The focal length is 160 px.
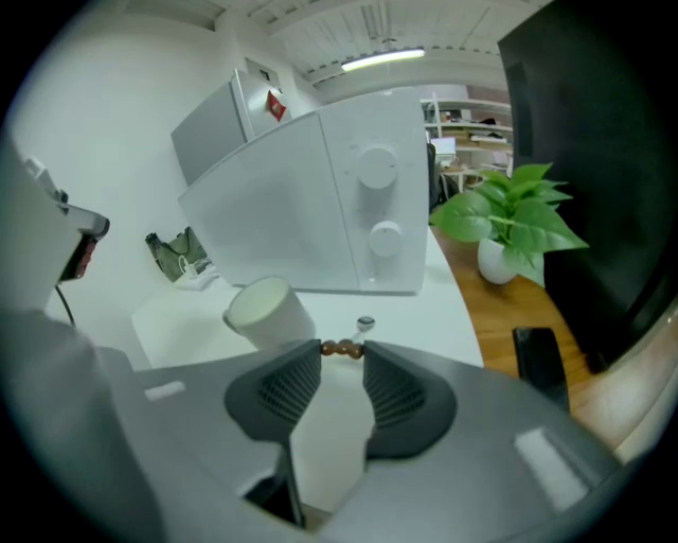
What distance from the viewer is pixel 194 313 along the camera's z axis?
0.321 metres

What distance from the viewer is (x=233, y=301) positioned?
17.7 cm

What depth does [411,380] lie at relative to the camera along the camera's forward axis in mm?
61

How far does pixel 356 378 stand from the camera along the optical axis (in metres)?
0.158

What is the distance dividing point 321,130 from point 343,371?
261mm

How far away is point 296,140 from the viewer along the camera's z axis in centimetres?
14.1

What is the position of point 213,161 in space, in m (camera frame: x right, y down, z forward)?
(-0.618, -0.502, 0.570)

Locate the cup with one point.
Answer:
(265, 309)

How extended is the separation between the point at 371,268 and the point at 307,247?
9.5 cm

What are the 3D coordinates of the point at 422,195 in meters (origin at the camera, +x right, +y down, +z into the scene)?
(0.081, -0.070, 0.143)

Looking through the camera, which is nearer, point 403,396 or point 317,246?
point 403,396

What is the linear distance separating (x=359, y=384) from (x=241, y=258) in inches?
11.64

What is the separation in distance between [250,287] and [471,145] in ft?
11.224

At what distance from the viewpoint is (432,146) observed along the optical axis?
43.10 inches

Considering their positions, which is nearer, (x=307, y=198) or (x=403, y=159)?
(x=403, y=159)

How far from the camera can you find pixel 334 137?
0.132 meters

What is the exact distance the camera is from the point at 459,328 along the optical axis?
0.171 m

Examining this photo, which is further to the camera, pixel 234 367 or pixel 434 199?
pixel 434 199
